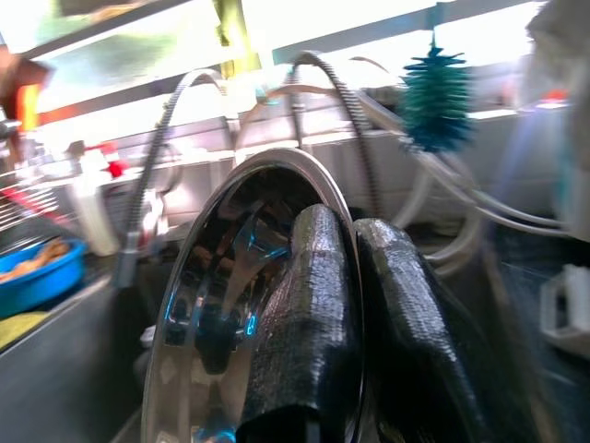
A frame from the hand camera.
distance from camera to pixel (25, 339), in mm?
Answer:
Around 452 mm.
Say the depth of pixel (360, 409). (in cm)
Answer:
Close to 6.4 cm.
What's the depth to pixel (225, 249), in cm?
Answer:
Depth: 19.9 cm.
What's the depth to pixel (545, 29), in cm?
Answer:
29.6 cm from the camera.
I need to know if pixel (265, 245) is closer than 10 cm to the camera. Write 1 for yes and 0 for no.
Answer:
0
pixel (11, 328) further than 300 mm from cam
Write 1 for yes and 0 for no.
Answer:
1
